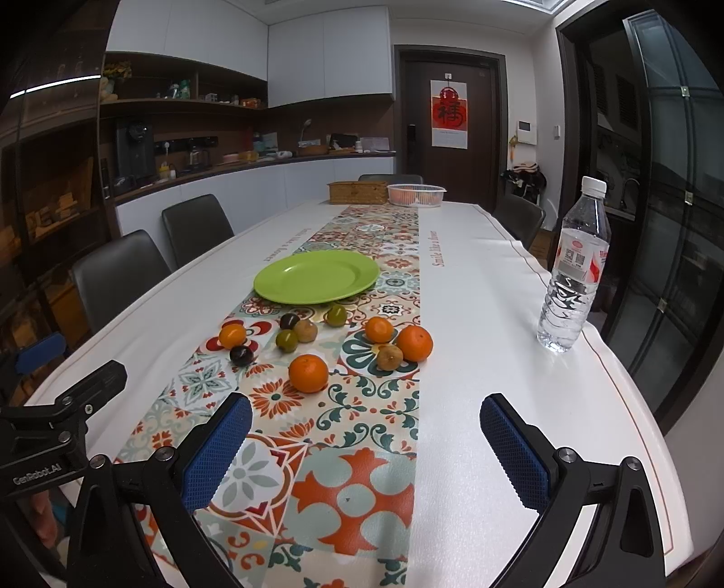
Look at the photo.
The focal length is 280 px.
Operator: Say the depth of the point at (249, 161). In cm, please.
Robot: 188.1 cm or so.
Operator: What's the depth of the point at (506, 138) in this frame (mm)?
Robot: Maybe 1824 mm.
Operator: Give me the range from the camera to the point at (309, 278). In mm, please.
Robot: It's 489 mm away.
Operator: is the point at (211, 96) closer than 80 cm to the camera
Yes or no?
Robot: No.
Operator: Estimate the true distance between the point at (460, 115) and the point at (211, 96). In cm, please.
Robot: That's roughly 205.3 cm.
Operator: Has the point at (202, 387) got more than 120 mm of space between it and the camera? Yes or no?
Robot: Yes.
